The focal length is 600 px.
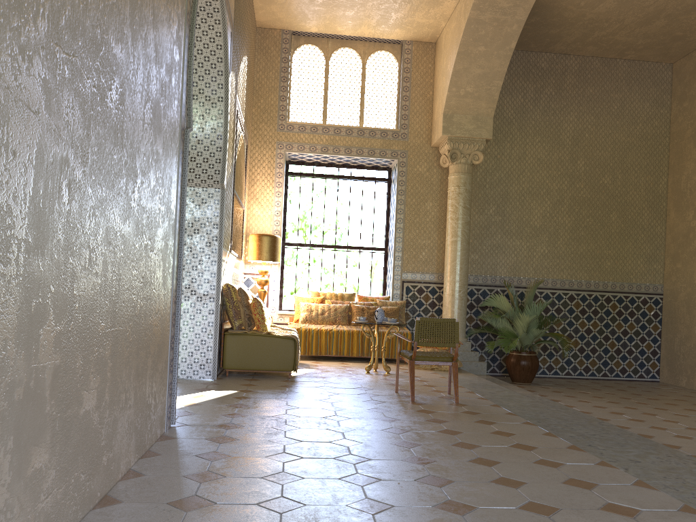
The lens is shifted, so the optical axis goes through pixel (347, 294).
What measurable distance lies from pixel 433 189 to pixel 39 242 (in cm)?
1307

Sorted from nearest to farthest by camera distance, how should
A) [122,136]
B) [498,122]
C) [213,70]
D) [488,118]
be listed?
[122,136] < [213,70] < [488,118] < [498,122]

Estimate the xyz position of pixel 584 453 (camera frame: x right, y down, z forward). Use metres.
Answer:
(2.33, 1.57, 5.93)

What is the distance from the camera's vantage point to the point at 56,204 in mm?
3019

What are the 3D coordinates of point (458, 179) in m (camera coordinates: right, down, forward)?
(2.63, -2.73, 14.30)

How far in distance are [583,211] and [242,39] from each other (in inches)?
370

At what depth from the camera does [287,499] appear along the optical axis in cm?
417

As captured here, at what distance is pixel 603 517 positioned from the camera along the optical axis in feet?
13.5

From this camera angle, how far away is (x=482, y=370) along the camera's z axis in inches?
549

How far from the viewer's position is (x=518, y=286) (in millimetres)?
15357

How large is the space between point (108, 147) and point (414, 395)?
19.3 ft

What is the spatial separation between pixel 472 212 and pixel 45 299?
13331 millimetres

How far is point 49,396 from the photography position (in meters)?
3.05

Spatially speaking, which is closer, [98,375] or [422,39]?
[98,375]

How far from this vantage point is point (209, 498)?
13.5 ft

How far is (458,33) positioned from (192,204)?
7.21 metres

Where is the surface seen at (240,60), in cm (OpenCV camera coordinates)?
(-204, -447, 1149)

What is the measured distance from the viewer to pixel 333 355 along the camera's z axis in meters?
13.5

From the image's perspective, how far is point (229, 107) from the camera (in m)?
10.0

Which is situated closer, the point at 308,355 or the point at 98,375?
the point at 98,375

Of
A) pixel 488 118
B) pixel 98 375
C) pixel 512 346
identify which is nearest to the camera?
pixel 98 375

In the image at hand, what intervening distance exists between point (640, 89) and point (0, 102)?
16.7m

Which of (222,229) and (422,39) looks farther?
(422,39)
